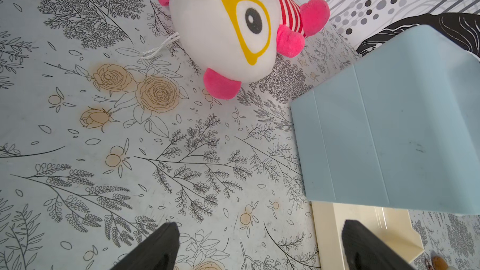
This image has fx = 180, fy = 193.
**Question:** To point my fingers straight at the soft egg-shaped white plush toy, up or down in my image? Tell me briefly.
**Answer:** It's up.

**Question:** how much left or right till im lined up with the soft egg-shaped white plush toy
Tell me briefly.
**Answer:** Roughly 0.022 m to the left.

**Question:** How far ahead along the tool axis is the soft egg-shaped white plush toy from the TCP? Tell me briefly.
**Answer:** That'd be 0.123 m.

